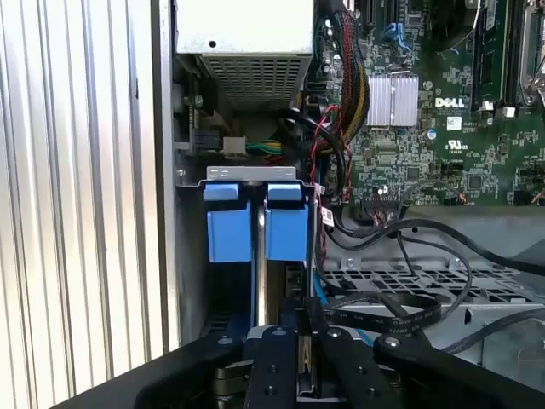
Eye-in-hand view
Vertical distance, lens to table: 32.4 cm
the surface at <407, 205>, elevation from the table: 1.5 cm
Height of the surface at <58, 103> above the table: 0.0 cm
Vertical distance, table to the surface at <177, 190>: 16.4 cm
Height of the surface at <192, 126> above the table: 14.3 cm
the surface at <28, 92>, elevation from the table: 0.0 cm
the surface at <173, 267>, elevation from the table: 16.7 cm
